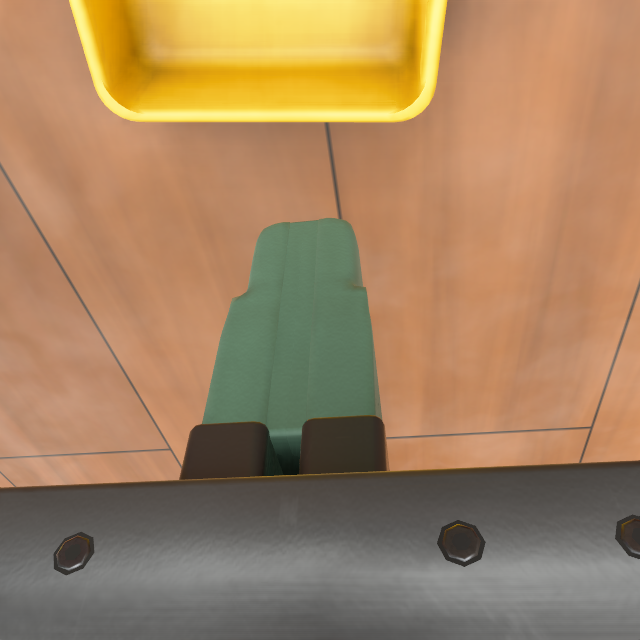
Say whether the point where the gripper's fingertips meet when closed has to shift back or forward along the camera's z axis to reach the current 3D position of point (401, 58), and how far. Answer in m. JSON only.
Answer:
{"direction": "forward", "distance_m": 0.039}

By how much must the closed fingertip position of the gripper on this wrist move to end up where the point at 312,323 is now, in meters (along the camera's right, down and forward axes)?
(-0.001, 0.008, -0.036)

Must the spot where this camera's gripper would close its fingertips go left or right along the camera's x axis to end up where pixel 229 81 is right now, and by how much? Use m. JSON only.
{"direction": "left", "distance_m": 0.026}

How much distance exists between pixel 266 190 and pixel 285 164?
0.013 m

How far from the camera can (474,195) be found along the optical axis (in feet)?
0.692

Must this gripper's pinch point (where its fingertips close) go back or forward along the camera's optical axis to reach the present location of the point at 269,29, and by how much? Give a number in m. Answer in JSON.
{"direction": "forward", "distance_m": 0.037}

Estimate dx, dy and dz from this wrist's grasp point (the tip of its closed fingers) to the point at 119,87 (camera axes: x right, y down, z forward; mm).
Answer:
(-54, -56, 26)

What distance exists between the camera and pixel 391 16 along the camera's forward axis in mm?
165

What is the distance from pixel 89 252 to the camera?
236 millimetres

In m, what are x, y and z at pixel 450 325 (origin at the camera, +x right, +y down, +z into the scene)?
(0.059, 0.002, 0.260)

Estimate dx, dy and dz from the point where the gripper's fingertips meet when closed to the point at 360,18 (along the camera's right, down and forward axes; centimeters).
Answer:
(1.2, -8.0, 3.4)

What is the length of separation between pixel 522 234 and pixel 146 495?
0.191 meters

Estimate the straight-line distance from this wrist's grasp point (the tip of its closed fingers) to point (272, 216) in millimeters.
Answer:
97

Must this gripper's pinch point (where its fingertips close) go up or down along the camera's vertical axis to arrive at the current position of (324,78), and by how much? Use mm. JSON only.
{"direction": "up", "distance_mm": 63}

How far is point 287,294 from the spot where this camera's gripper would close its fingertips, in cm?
3.0

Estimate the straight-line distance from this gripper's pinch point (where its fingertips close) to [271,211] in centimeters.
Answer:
9.6

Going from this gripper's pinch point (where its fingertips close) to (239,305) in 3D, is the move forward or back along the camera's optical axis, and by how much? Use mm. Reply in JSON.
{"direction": "back", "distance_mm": 30}

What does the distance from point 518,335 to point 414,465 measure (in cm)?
12.1

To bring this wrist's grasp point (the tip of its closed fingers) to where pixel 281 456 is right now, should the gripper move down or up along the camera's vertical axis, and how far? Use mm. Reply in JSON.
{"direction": "down", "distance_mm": 28}

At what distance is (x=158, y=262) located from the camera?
239 millimetres
